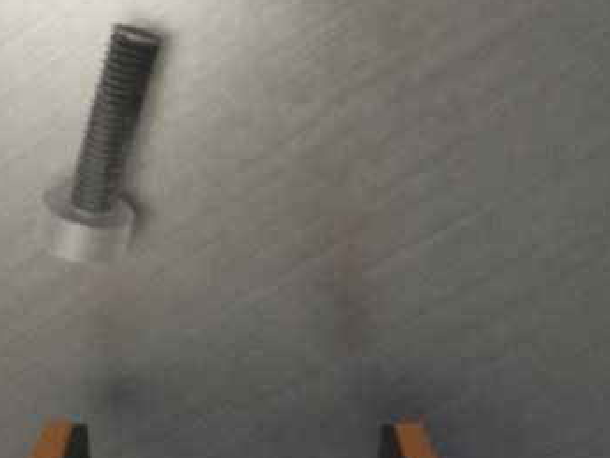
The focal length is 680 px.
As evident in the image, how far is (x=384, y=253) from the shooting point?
127 mm

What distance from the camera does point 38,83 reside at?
107 millimetres

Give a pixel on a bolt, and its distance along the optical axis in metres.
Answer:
[103,158], 0.102 metres

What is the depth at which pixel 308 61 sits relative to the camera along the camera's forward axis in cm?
11.0

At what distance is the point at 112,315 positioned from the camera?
0.126 meters

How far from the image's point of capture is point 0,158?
0.111m

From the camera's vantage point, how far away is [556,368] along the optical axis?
5.63 inches
